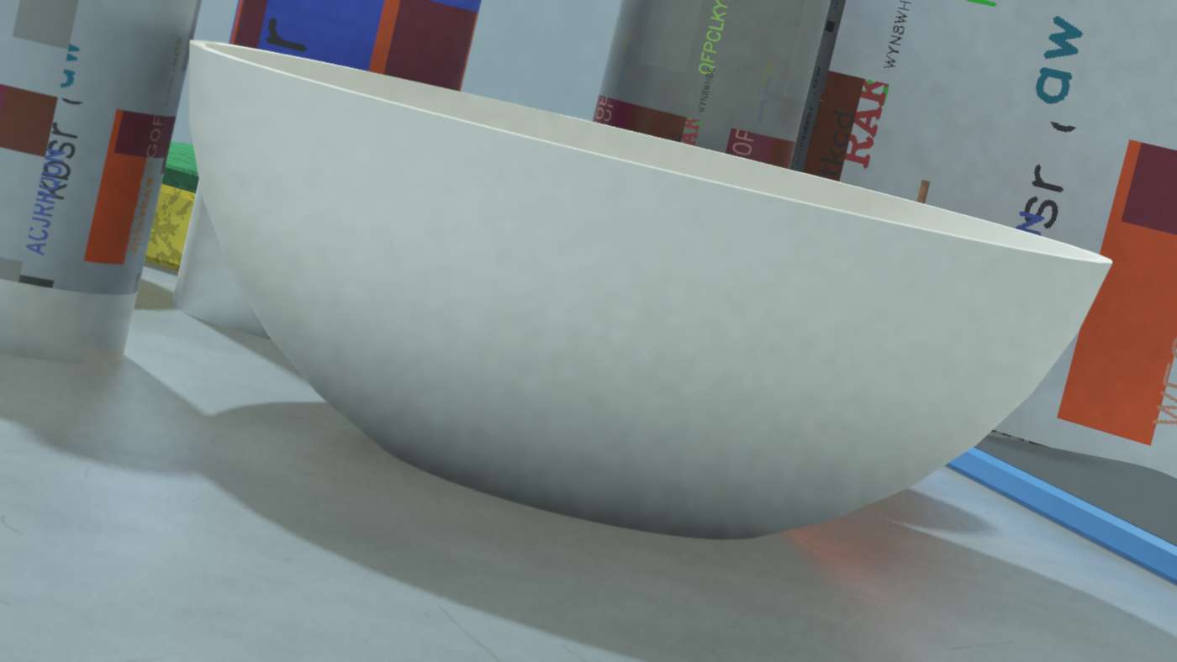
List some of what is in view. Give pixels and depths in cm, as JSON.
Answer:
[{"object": "bowl", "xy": [614, 301], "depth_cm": 43.6}]

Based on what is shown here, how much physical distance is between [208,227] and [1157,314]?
0.997 ft

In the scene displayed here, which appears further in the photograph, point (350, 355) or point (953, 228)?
point (953, 228)

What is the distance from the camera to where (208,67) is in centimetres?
48.0

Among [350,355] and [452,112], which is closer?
[350,355]

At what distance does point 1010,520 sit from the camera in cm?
62.2

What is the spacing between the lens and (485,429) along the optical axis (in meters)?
0.464

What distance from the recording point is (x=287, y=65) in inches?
22.19

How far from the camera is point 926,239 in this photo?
0.441 meters

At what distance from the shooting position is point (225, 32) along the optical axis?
169.73 inches

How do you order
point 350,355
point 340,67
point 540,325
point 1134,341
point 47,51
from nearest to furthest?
1. point 540,325
2. point 350,355
3. point 47,51
4. point 340,67
5. point 1134,341

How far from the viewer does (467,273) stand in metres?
0.441

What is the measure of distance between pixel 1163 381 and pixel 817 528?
26.7cm

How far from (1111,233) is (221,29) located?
363.8 centimetres

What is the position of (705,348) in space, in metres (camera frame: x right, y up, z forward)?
(0.020, -0.003, 0.440)

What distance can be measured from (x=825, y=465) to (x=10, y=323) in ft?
0.559

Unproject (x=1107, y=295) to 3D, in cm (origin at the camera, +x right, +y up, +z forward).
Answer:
(16.0, 1.1, 78.7)

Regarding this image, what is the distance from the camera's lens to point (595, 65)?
15.127 ft
